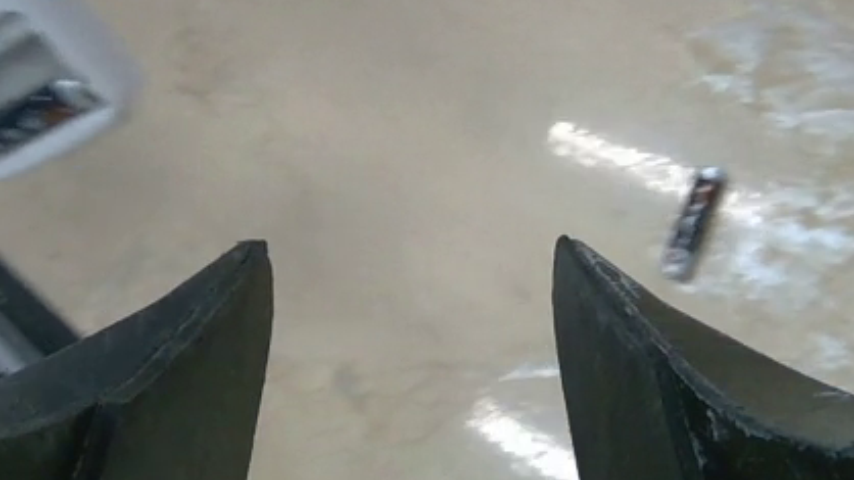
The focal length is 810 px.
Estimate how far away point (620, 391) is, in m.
0.098
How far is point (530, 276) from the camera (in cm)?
33.1
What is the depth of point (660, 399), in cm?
8.2
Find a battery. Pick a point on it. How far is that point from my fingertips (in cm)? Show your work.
Where the fingertips would meet: pixel (409, 258), depth ≈ 14.9 cm
Battery: pixel (689, 235), depth ≈ 29.9 cm
Forward = object depth - fingertip depth = 29.9 - 14.9 = 15.0 cm
Right of the fingertips ≈ 10.3 cm
Down from the fingertips ≈ 1.0 cm
Straight-line distance = √(forward² + right² + down²) = √(15.0² + 10.3² + 1.0²) = 18.2 cm
